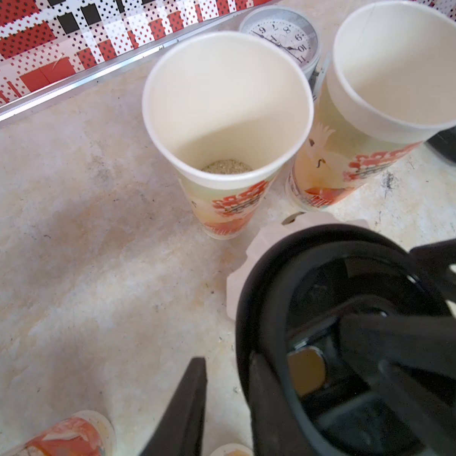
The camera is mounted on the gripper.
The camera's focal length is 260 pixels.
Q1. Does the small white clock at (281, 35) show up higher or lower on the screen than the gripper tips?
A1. Higher.

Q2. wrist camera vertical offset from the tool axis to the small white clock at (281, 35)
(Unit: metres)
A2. 0.141 metres up.

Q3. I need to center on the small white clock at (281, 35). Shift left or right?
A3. Right.

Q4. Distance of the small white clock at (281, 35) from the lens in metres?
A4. 0.319 metres.

